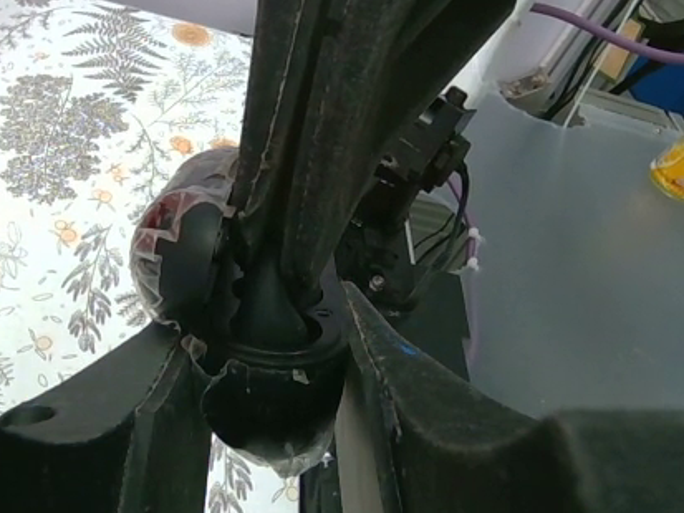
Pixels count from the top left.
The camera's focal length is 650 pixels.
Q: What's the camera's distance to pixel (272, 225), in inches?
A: 4.0 inches
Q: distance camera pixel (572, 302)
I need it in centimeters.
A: 59.8 centimeters
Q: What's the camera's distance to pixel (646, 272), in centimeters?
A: 66.4 centimeters
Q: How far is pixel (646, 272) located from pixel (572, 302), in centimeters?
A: 11.8 centimeters
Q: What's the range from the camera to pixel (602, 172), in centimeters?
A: 75.7 centimeters
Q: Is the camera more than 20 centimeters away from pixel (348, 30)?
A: no
